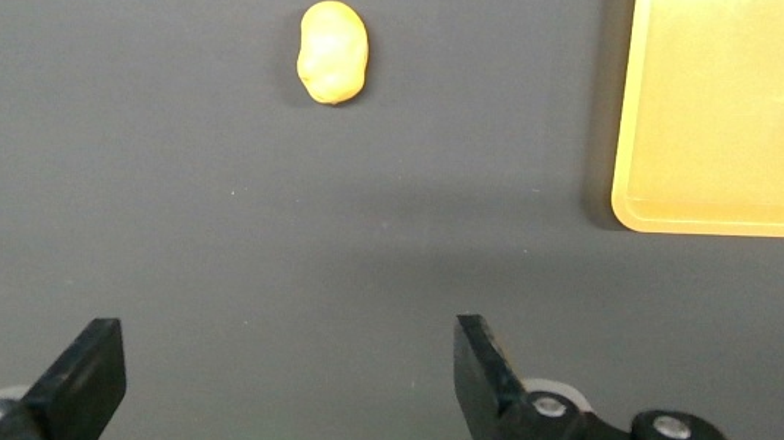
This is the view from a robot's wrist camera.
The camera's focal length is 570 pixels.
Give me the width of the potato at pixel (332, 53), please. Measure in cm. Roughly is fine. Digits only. 6
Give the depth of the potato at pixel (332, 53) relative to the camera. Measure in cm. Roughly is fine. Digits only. 51
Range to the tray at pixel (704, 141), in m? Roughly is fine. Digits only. 0.56
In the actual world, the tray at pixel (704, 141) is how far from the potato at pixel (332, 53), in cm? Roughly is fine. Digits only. 38
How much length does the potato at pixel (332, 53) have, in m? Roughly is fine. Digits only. 0.09
